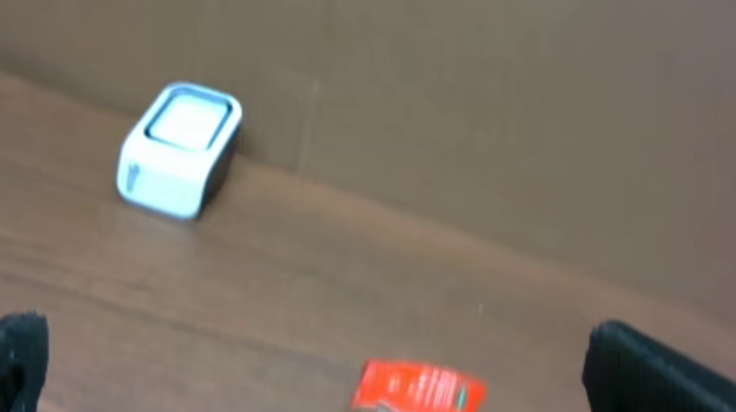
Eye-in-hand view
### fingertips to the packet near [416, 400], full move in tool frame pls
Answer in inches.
Shift 2.5 inches right, 9.2 inches down and 7.5 inches forward.

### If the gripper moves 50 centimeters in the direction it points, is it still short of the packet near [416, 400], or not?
No

